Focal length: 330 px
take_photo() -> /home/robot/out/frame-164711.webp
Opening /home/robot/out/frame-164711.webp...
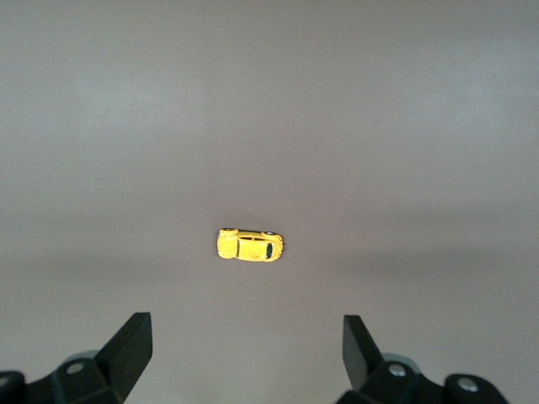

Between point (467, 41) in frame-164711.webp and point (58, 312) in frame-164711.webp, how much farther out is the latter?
0.111 metres.
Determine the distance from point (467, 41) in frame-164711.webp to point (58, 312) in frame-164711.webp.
0.805 metres.
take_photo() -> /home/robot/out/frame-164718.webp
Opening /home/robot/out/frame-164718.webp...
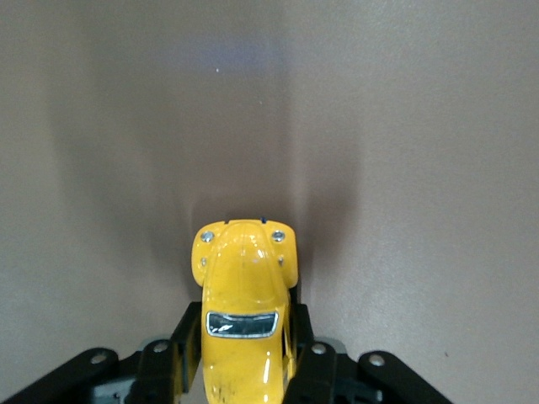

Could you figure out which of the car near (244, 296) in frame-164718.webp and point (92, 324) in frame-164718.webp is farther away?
Point (92, 324) in frame-164718.webp.
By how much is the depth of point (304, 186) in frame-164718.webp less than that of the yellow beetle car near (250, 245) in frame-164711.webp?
0.362 metres.
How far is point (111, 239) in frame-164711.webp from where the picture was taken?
0.551 metres.
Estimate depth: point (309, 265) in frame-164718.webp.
0.154 metres.
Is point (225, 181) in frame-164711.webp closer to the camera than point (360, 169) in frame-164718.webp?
No.
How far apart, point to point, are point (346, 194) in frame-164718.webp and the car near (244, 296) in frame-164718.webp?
0.062 metres.
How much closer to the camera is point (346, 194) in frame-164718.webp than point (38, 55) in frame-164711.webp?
0.356 metres.
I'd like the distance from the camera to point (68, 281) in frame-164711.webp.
0.569 metres.
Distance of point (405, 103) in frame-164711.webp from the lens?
0.490 metres.
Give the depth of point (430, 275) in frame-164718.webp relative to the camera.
0.150 metres.
